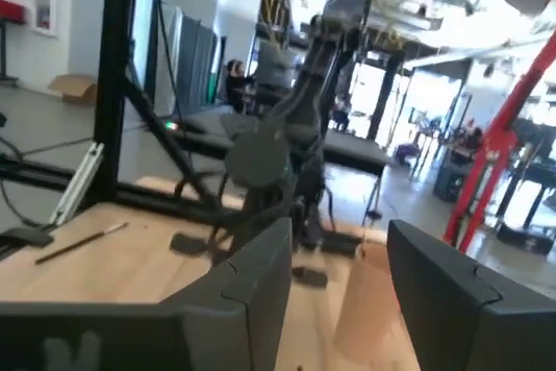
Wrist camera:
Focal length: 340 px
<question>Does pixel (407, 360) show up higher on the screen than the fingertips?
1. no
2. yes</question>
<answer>1. no</answer>
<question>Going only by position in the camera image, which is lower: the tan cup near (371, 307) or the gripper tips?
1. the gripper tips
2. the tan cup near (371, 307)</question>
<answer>2. the tan cup near (371, 307)</answer>
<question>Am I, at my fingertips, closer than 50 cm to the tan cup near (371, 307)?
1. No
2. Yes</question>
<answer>2. Yes</answer>
